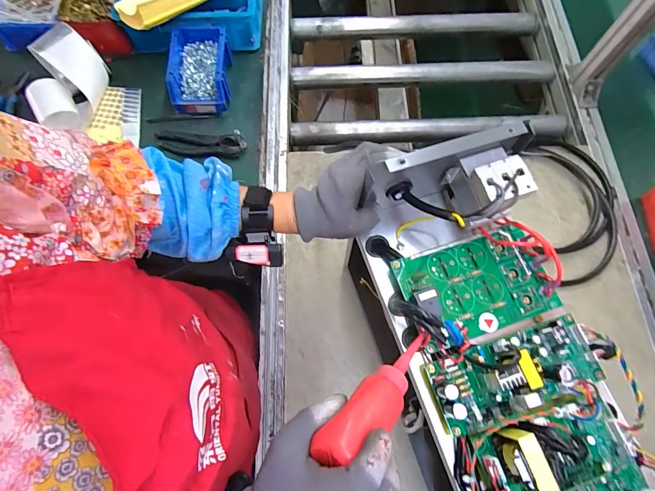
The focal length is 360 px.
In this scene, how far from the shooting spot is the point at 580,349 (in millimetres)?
387

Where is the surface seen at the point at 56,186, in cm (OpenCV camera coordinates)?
(-19.0, -4.1, 25.2)

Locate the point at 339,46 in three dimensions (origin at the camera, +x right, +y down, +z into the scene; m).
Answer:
(0.039, -0.627, 1.138)

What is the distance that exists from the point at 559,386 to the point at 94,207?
468mm

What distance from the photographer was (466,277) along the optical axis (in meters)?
0.415

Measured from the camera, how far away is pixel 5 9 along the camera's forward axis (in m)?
0.702

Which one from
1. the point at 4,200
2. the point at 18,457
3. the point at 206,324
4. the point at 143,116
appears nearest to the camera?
the point at 18,457

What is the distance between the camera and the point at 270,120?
0.740 metres

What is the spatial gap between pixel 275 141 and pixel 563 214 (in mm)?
567

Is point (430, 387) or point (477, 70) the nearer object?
point (430, 387)

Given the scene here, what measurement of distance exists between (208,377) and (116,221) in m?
0.161

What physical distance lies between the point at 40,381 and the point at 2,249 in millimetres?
72

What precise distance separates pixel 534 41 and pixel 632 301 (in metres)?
0.641

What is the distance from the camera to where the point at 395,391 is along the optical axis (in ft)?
1.032

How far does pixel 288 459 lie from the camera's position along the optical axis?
0.911ft

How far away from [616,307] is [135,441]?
72.9 cm

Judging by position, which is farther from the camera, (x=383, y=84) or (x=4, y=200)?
(x=383, y=84)

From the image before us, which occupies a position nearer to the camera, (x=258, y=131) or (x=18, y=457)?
(x=18, y=457)

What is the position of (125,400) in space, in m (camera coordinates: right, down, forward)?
(-0.116, 0.089, 0.208)

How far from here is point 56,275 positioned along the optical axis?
8.28 inches

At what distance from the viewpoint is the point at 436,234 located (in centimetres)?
45.6

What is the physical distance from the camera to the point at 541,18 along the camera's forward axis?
87.5cm

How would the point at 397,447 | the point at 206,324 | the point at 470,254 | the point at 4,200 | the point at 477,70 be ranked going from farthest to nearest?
the point at 477,70 > the point at 397,447 > the point at 470,254 > the point at 206,324 > the point at 4,200
